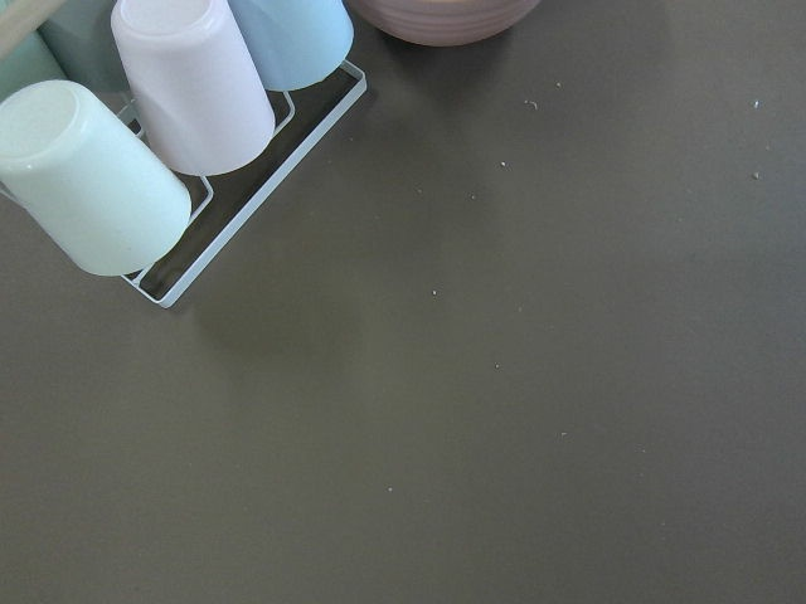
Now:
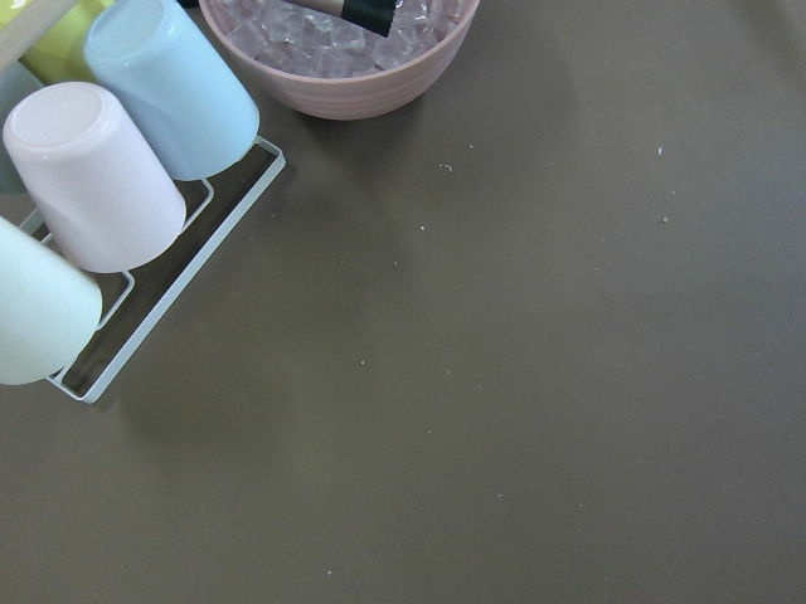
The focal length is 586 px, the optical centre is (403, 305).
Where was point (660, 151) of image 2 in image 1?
[756, 105]
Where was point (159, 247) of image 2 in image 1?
[247, 156]
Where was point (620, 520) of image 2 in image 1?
[679, 470]
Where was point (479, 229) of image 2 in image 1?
[560, 170]
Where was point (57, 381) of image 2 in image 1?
[135, 283]
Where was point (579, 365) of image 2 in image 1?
[652, 315]
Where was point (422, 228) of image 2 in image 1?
[503, 164]
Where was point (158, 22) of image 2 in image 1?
out of view
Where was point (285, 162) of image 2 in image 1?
[366, 87]
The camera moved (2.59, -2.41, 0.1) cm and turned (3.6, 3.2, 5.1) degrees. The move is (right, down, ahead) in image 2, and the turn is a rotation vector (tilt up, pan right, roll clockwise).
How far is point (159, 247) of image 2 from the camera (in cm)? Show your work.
In image 1: (247, 156)
Lens distortion: small
Corrected for the turn = (247, 156) rotated by (-3.6, -3.2, -5.1) degrees = (203, 208)
Shift in x = 203 - 159 = 44 px
Pixels from centre = 203 - 403 = -200 px
Depth = (focal length * move right - pixels from centre * move ahead) / shift = (586 * 2.59 - (-200) * 0.1) / 44 = (1517.74 - (-20)) / 44 = 1537.74 / 44 = 34.9 cm
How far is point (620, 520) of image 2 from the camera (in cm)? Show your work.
In image 1: (679, 470)
Lens distortion: small
Corrected for the turn = (679, 470) rotated by (-3.6, -3.2, -5.1) degrees = (660, 482)
Shift in x = 660 - 620 = 40 px
Pixels from centre = 660 - 403 = 257 px
Depth = (focal length * move right - pixels from centre * move ahead) / shift = (586 * 2.59 - 257 * 0.1) / 40 = (1517.74 - 25.7) / 40 = 1492.04 / 40 = 37.3 cm
